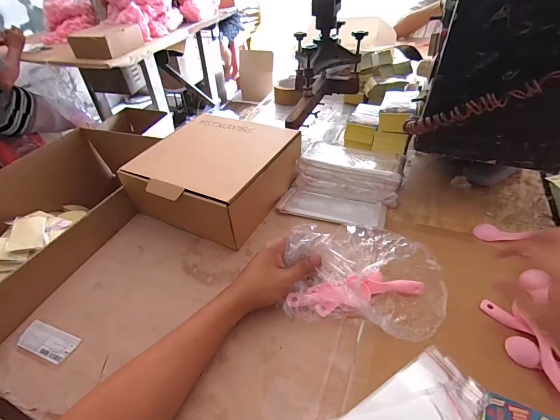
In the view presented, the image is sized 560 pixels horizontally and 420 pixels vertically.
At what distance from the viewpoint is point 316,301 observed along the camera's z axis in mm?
427

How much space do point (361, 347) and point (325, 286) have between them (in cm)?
8.7

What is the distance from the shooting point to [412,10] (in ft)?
4.836

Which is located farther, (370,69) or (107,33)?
(107,33)

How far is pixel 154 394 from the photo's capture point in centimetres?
31.7

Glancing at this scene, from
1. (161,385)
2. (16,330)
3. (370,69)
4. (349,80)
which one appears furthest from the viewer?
(370,69)

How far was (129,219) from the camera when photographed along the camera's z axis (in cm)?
60.2

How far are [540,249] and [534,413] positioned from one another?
17.5 cm

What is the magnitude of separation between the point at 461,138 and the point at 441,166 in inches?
8.22

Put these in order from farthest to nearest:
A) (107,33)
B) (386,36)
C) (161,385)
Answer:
(107,33), (386,36), (161,385)

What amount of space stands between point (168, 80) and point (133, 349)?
8.425 ft

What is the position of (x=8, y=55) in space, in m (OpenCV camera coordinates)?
(-1.487, -0.844, 1.640)

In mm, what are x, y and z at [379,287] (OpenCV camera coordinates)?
(138, 109, 442)

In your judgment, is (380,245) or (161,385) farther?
(380,245)

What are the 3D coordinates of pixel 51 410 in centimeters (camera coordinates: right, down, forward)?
(-28.1, 24.6, 35.7)

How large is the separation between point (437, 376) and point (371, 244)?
168 mm

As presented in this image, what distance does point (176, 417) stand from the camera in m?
0.341

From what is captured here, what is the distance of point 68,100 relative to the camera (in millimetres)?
1756

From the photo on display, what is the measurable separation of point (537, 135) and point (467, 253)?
19.2 cm

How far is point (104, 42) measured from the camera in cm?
151.0

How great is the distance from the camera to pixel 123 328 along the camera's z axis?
0.434 meters

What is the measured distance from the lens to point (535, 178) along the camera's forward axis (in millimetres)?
655

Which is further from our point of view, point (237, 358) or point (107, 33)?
point (107, 33)
